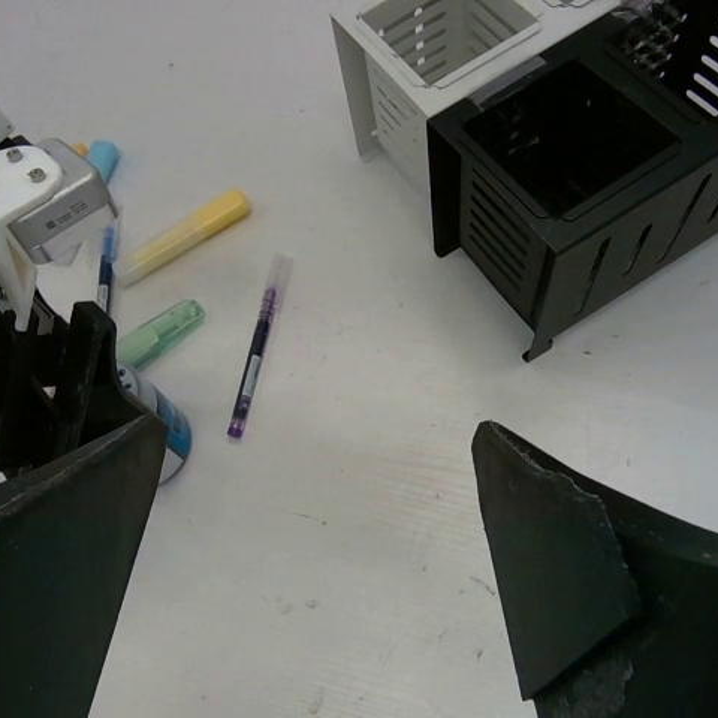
| fingertips to the black container seen at x=655, y=127 along approach axis | 19.2 cm |
| lateral correction for the white box seen at x=482, y=36 | right by 9.6 cm |
| lateral move to align with the purple pen seen at x=278, y=272 | left by 4.3 cm |
| the black container seen at x=655, y=127 left/right of gripper | right |
| the white box seen at x=482, y=36 approach-axis distance ahead of gripper | 32.5 cm |
